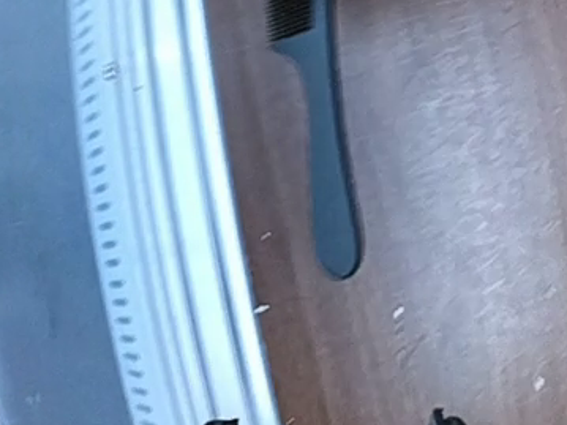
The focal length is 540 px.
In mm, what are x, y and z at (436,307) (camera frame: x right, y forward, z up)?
(51, 175, -33)

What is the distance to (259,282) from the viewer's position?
0.230m

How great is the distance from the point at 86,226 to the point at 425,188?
230 mm

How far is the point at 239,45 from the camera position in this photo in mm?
224

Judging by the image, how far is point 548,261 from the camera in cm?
14.7

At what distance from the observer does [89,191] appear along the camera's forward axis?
1.043ft

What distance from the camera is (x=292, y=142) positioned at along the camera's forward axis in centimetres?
20.9

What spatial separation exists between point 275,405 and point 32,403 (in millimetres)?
335

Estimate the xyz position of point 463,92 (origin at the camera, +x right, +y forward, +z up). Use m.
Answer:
(0.057, 0.160, 0.037)

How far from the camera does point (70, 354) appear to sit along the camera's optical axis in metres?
0.368

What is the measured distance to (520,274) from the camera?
0.504ft

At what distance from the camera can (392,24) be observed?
0.569 feet

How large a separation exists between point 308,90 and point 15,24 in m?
0.329

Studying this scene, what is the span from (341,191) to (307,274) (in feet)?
0.124

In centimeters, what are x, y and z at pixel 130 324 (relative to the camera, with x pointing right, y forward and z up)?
(-8.9, 30.2, -6.6)

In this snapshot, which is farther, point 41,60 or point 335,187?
point 41,60

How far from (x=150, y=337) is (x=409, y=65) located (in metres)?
0.203

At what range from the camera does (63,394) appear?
0.390 metres

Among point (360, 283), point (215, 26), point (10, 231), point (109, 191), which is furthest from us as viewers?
point (10, 231)

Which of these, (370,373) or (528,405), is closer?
(528,405)

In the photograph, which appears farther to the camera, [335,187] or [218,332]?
[218,332]

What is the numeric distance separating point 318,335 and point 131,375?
0.153 meters

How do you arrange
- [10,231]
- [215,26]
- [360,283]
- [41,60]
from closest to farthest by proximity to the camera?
[360,283]
[215,26]
[41,60]
[10,231]
